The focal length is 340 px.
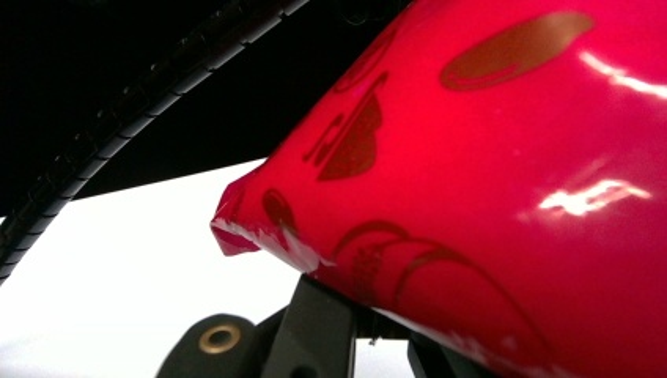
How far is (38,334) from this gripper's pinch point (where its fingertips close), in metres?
0.237

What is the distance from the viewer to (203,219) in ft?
1.123

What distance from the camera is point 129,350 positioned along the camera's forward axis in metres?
0.204

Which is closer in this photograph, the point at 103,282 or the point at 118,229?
the point at 103,282

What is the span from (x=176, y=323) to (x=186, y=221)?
0.449 feet

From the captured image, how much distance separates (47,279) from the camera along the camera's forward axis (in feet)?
0.860

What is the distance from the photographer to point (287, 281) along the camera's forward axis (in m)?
0.261

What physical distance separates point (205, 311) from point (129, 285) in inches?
2.76

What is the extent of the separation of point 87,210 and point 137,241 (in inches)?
3.88

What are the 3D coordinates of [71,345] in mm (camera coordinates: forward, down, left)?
(207, 96, 160)

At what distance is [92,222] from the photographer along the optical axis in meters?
0.336

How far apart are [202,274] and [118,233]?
11.3 centimetres

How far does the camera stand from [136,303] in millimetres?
240

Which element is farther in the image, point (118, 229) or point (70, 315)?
point (118, 229)

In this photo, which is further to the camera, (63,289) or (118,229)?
(118,229)

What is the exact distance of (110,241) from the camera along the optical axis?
30.8 cm

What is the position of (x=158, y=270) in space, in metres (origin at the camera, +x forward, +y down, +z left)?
(0.273, 0.065, 0.140)

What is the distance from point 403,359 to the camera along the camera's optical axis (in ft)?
0.653

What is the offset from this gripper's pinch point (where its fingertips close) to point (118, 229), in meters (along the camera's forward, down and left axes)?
(0.213, 0.032, 0.214)

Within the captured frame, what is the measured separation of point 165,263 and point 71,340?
0.081 metres

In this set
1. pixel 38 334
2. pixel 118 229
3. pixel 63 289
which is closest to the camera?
pixel 38 334

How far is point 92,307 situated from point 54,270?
0.070m

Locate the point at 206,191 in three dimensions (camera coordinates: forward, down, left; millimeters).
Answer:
(401, 3, 148)

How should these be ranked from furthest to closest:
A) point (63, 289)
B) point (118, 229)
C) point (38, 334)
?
point (118, 229)
point (63, 289)
point (38, 334)

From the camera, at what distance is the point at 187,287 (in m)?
0.255
